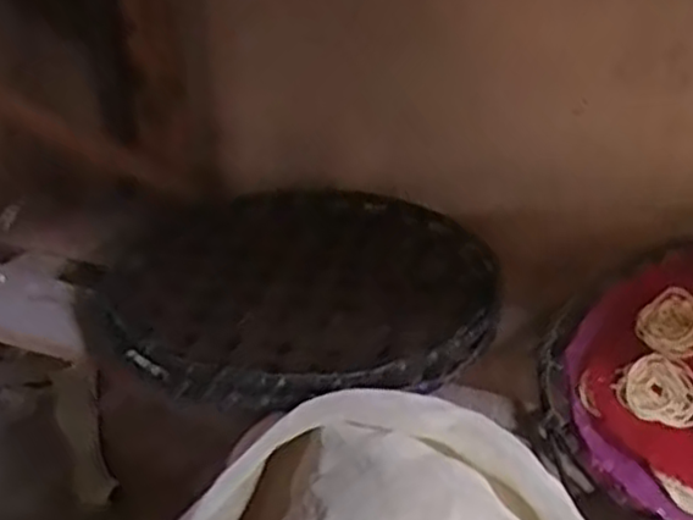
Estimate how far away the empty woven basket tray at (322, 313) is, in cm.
75.4
